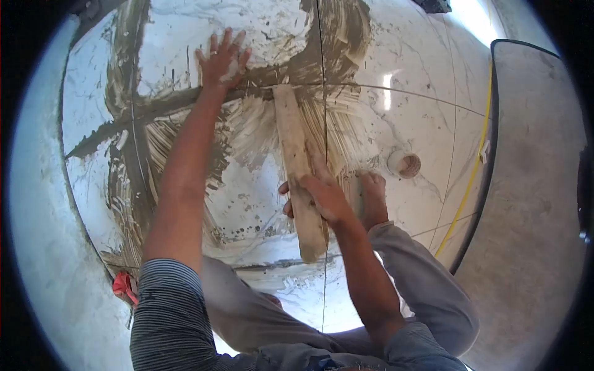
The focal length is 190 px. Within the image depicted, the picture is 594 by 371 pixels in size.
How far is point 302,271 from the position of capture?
60.2cm

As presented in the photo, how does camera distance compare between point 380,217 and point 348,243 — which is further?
point 380,217

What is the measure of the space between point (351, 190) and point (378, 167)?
10.0 cm

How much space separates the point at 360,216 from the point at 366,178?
0.121m

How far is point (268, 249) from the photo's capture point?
53.9 centimetres

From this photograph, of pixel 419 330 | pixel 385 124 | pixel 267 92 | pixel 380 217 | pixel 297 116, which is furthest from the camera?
pixel 380 217

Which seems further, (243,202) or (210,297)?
(243,202)

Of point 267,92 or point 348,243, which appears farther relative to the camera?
point 267,92

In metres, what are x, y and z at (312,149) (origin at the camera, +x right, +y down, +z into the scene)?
(0.017, -0.077, 0.329)

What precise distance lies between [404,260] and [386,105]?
0.387 m

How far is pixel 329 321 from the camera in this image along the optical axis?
772 millimetres

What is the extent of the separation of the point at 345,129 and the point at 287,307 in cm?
69.3

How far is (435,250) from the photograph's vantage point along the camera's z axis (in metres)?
0.728

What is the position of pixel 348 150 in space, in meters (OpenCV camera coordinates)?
(0.117, -0.109, 0.463)

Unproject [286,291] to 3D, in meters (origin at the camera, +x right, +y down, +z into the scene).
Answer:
(-0.056, 0.360, 0.630)

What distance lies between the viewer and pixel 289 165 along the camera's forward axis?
0.325m

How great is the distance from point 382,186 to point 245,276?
52.1 centimetres

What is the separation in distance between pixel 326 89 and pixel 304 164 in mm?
213

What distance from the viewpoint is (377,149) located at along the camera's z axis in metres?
0.475

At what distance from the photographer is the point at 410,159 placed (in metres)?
0.499

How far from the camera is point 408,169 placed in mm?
508

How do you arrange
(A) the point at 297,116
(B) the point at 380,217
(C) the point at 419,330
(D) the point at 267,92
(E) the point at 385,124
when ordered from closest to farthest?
1. (C) the point at 419,330
2. (A) the point at 297,116
3. (D) the point at 267,92
4. (E) the point at 385,124
5. (B) the point at 380,217

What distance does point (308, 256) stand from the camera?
299 millimetres
